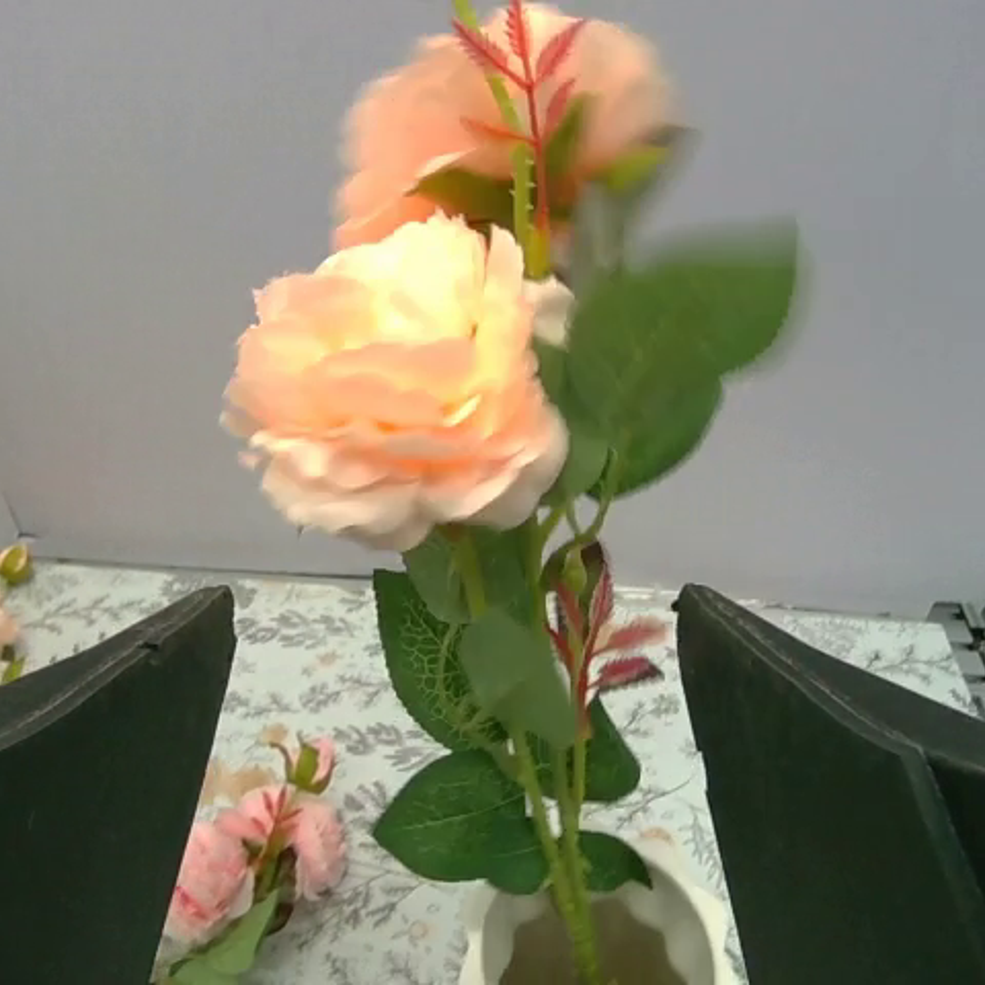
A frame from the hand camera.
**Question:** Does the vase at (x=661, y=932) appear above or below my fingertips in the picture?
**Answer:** below

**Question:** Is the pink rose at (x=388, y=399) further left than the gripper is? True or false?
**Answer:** true

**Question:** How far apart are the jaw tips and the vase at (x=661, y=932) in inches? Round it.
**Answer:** 5 inches

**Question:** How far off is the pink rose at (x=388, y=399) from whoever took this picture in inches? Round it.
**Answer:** 5 inches

